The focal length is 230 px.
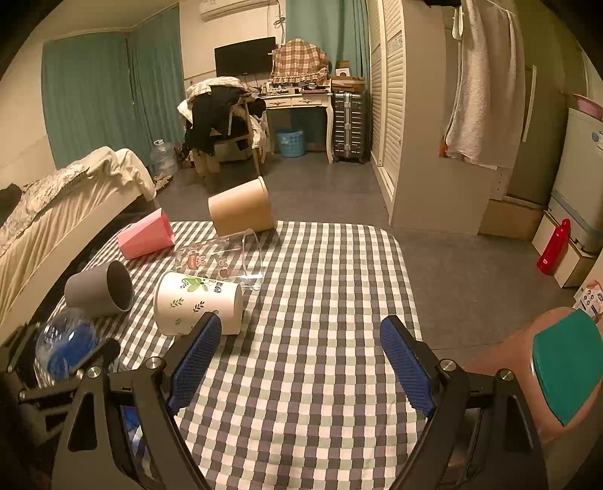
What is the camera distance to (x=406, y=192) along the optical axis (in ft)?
3.62

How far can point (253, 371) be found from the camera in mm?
198

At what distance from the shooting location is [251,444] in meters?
0.14

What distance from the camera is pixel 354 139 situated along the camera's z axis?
197.9 cm

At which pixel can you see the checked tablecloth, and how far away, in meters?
(320,377), 0.191 meters

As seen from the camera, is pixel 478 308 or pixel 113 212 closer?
pixel 478 308

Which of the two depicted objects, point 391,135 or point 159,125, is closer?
point 391,135

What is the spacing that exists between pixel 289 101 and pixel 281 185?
2.854 feet

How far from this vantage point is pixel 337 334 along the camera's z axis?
0.23 m

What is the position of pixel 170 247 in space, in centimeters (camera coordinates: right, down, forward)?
(-22.4, -0.9, 35.5)

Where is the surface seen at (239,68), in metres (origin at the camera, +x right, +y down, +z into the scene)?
(-0.696, -2.074, 1.925)

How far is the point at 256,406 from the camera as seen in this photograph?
0.17 metres

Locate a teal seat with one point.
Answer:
(561, 372)

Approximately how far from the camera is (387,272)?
289 mm

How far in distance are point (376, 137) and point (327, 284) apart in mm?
2005

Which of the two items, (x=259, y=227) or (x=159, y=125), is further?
(x=159, y=125)

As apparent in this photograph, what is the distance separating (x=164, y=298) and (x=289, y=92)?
228.7 cm

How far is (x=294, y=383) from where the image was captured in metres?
0.19

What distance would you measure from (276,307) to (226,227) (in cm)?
14.2
